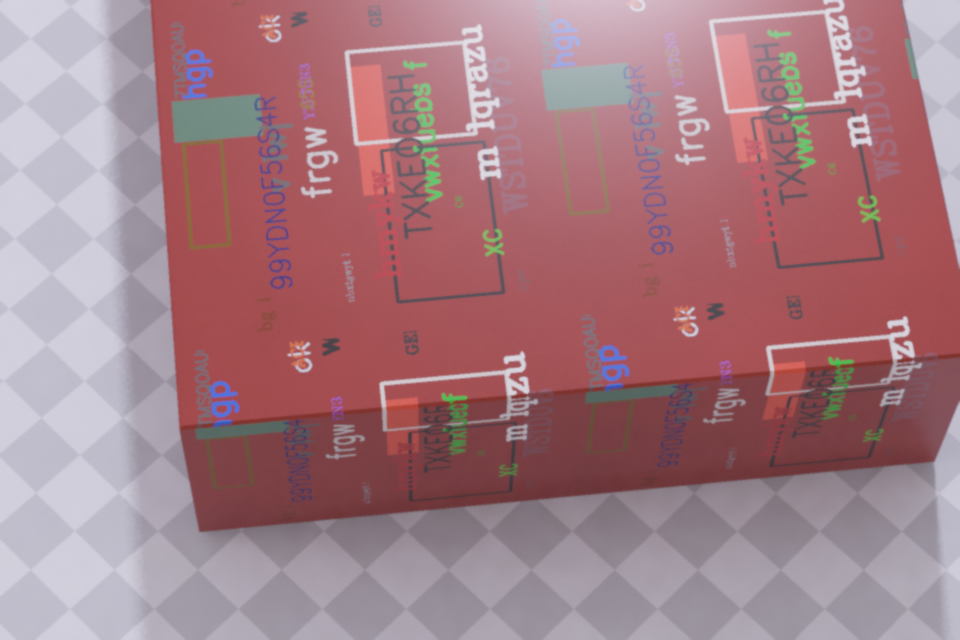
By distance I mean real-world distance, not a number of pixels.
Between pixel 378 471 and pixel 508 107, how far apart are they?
9.9 cm

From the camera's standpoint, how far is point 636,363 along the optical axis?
0.672 meters

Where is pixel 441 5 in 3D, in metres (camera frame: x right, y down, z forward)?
(-0.010, -0.082, 0.718)

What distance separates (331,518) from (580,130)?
0.398 ft

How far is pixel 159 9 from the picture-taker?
0.716m

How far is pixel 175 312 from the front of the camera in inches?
26.62

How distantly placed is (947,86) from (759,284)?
5.36 inches

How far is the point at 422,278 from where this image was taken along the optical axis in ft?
2.236

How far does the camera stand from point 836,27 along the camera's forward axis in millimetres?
717

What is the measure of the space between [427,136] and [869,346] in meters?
0.124

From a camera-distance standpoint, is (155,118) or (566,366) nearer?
(566,366)

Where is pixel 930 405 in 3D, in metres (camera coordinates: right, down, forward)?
(0.115, 0.022, 0.700)

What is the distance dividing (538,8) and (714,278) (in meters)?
0.090

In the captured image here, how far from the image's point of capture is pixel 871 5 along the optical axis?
72.0 centimetres

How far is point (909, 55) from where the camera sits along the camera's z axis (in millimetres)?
713

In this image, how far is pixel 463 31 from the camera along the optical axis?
2.343 feet

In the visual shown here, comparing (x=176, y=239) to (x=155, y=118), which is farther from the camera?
(x=155, y=118)

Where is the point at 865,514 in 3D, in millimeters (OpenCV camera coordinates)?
(102, 52, 727)

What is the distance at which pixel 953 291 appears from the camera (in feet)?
2.239

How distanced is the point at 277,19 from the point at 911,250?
174 mm

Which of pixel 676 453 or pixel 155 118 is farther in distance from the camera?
pixel 155 118
